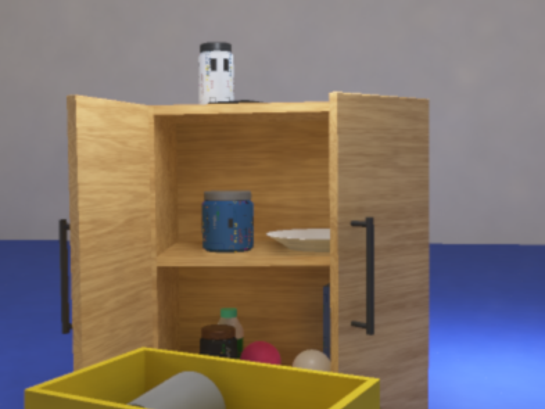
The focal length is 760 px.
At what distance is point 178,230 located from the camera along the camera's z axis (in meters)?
1.428

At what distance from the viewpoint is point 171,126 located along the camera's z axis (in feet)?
4.439

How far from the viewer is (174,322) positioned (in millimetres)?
1362

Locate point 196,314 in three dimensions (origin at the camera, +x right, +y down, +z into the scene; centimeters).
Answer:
(-14.4, 20.7, 143.5)

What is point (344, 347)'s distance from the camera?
3.389ft

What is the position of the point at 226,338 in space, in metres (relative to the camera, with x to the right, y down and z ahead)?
(-0.075, 0.221, 1.250)

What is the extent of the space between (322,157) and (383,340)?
0.434 meters

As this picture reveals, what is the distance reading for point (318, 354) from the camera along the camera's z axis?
49.79 inches

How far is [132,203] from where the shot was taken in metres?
1.116

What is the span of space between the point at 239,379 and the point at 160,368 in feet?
0.354

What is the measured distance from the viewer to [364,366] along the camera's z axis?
3.486 ft

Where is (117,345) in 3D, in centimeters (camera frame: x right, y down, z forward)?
(-22.1, 20.2, 107.5)

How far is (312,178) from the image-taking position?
1419 mm

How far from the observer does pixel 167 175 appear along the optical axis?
129.8cm
